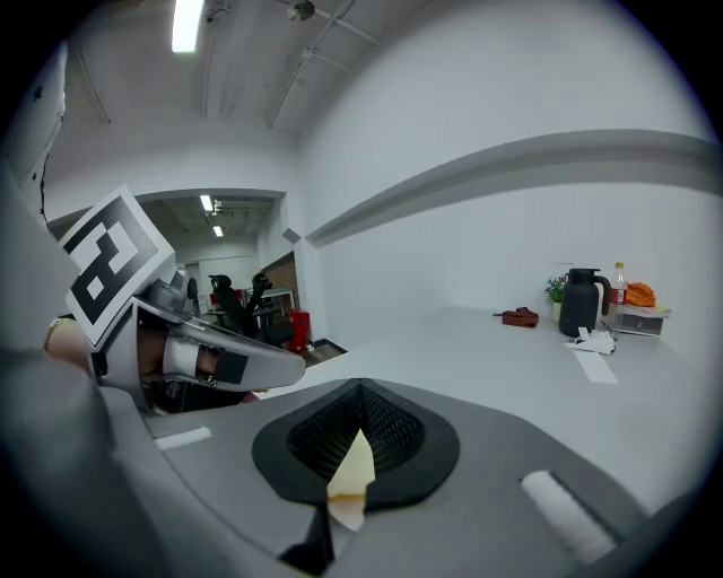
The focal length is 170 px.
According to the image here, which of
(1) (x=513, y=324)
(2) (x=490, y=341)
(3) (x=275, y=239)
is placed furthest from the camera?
(3) (x=275, y=239)

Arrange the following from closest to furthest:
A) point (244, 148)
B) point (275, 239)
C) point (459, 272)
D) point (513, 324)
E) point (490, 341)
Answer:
point (490, 341)
point (513, 324)
point (459, 272)
point (244, 148)
point (275, 239)

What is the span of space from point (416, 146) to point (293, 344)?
2.148 meters

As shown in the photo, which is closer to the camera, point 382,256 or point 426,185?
point 426,185

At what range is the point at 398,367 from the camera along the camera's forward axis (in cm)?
38.5

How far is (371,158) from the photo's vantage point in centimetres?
95.5

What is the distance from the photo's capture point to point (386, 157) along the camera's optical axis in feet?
2.837

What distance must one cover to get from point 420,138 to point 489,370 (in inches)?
40.49

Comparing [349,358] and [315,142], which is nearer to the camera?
[349,358]

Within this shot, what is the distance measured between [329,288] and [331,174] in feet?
3.789

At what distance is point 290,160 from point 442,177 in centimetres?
196.7

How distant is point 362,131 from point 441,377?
4.860ft

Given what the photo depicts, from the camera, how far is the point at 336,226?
1598 mm

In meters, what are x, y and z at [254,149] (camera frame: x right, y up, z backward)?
(-1.282, 1.677, -1.491)

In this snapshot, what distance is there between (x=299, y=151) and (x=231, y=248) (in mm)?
4363

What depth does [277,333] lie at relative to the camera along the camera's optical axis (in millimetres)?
1497

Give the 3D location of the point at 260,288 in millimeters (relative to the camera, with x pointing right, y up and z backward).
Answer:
(-1122, 17, -1720)

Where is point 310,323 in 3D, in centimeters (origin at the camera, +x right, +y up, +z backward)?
(-64.3, -41.3, -203.3)

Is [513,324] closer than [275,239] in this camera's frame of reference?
Yes

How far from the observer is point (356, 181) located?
3.590ft

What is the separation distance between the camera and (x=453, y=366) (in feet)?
1.160

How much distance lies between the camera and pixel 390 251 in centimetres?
114.8

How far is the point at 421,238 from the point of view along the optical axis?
0.948 meters
